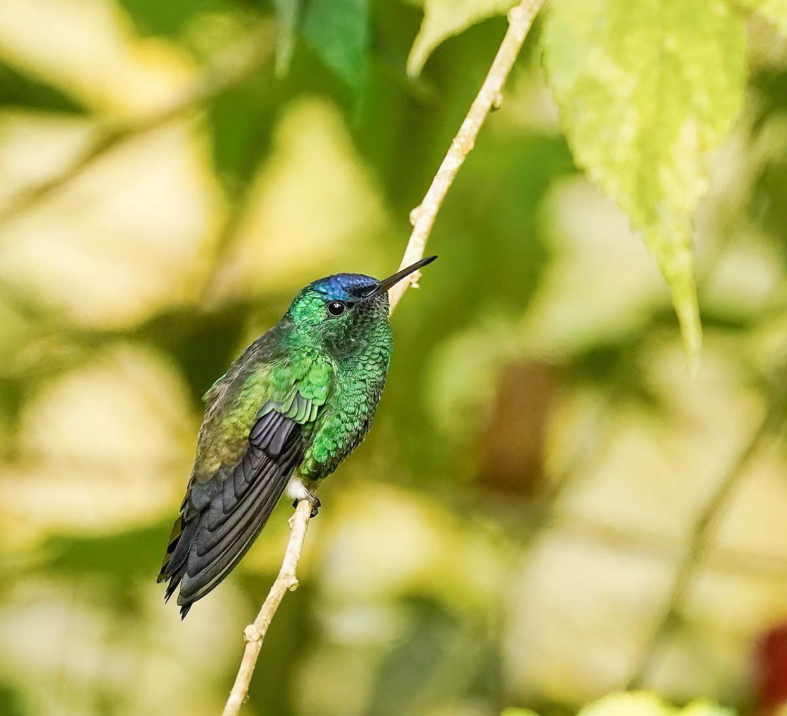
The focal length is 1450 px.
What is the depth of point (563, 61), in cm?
27.5
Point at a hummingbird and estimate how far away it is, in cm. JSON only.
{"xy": [279, 422], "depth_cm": 30.1}
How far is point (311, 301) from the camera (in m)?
0.322
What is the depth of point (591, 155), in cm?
26.7
